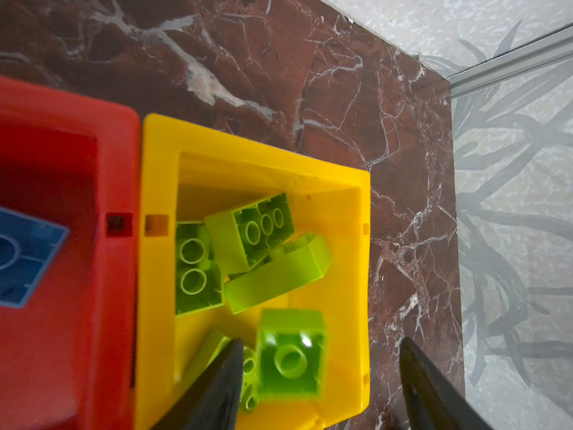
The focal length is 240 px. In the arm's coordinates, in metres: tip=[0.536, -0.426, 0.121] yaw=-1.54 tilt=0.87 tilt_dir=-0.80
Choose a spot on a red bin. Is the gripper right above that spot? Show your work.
Red bin: pixel (116, 148)
Going straight down, the gripper lands at: (243, 312)
Gap right in the picture ≈ -0.063 m
Gap up in the picture ≈ 0.068 m
Picture right, in the arm's axes = (cos(yaw), sin(yaw)) = (cos(-1.54), sin(-1.54)) = (0.031, -1.000)
Picture up, in the arm's axes = (-sin(yaw), cos(yaw)) = (1.000, 0.031)
Move = gap right × picture right + gap up × picture up = -0.063 × (0.031, -1.000) + 0.068 × (1.000, 0.031) = (0.066, 0.065) m
Goal = tip + move = (0.536, -0.426) + (0.066, 0.065) = (0.602, -0.361) m
Distance to move = √(0.066² + 0.065²) = 0.093 m
Lined up (within 0.02 m)? 0.093 ≥ 0.02, so no
